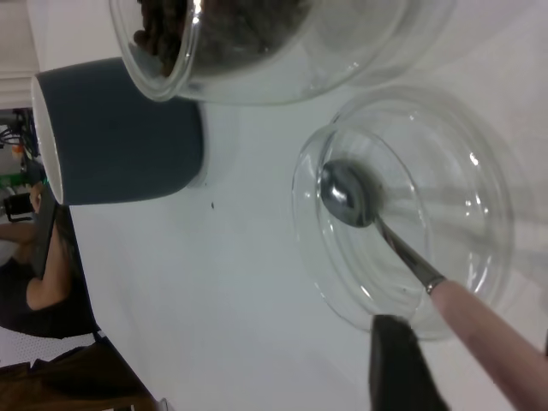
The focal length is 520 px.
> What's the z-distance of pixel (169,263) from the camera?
About 466 mm from the camera.
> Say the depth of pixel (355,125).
Its depth is about 206 mm.
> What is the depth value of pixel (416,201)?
187 mm.
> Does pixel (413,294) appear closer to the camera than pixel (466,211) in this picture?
No
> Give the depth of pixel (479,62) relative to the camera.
It's about 154 mm away.
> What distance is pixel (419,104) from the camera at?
176 mm.
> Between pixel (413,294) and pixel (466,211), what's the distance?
It comes to 44 mm.
